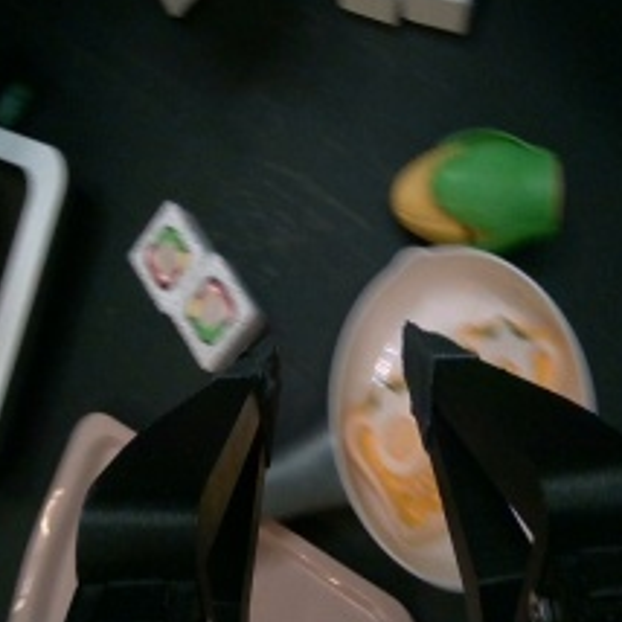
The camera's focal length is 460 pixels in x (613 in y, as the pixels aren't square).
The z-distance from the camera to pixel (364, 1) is 28.3 centimeters.
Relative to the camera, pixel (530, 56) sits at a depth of 26.1 centimeters.
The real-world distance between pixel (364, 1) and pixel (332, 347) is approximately 16.4 centimeters.
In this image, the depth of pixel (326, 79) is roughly 29.2 centimeters.
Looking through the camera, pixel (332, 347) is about 26.7 centimeters away.
